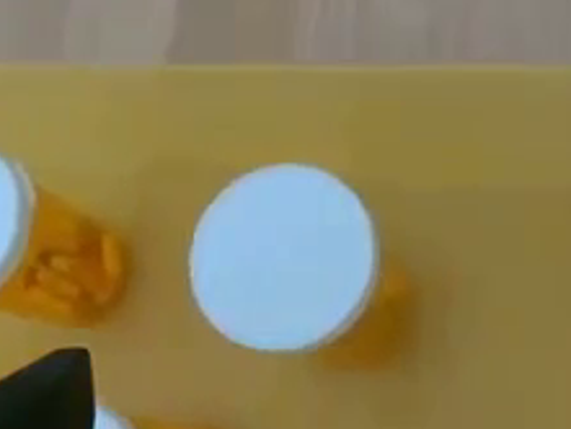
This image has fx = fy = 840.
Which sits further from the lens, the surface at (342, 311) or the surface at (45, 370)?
surface at (342, 311)

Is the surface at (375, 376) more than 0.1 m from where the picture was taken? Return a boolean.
true

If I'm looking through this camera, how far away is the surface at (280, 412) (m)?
0.251

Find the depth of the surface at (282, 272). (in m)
0.191

